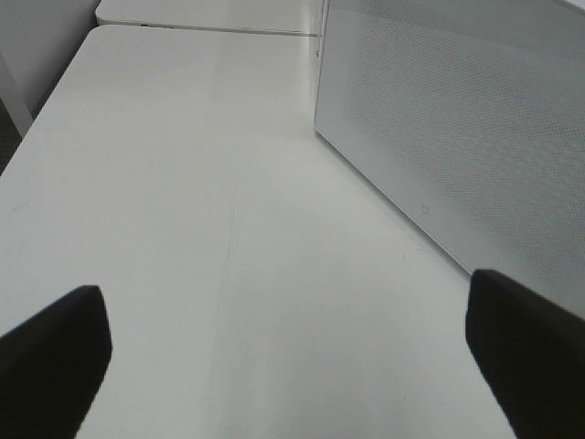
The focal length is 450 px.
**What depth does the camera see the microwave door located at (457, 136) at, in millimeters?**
379 millimeters

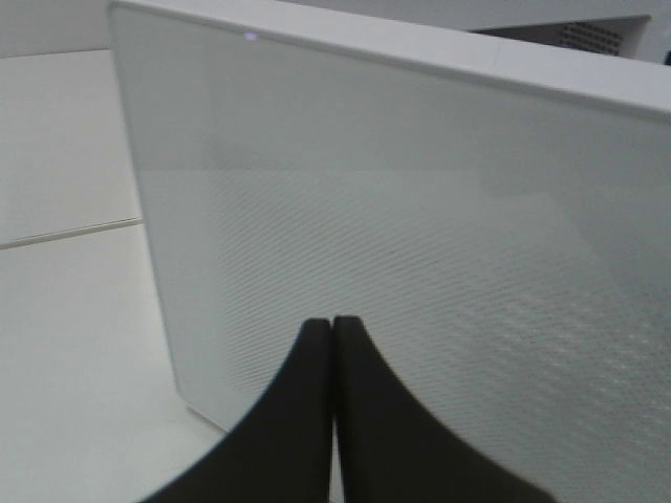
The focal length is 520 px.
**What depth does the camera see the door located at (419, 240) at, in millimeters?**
178 millimeters

